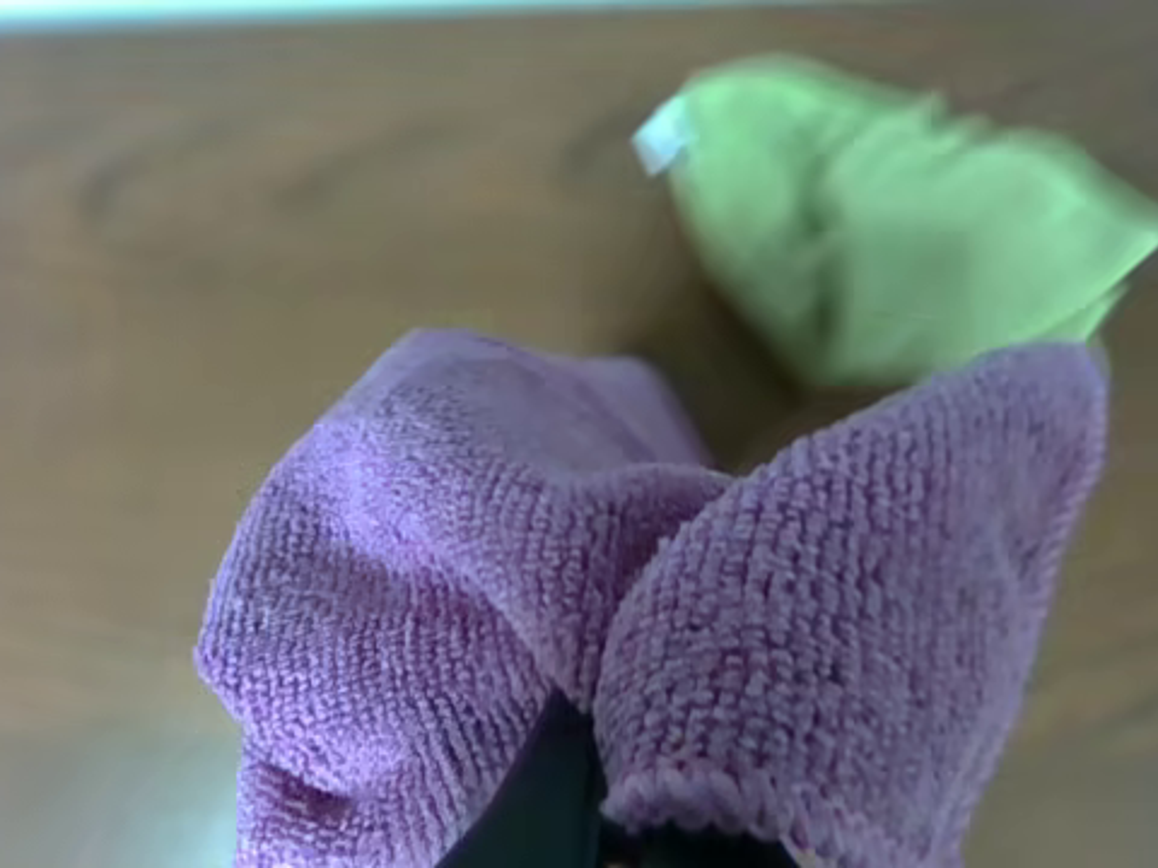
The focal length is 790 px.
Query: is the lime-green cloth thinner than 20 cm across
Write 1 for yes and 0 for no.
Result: 1
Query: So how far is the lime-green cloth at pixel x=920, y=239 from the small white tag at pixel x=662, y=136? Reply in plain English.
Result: A straight line from the lime-green cloth at pixel x=920, y=239 to the small white tag at pixel x=662, y=136 would be 12.9 cm long.
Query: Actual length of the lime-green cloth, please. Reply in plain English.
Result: The physical length of the lime-green cloth comes to roughly 18.9 cm.
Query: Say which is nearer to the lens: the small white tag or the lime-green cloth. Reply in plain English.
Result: Of the small white tag and the lime-green cloth, the shallower in depth is the lime-green cloth.
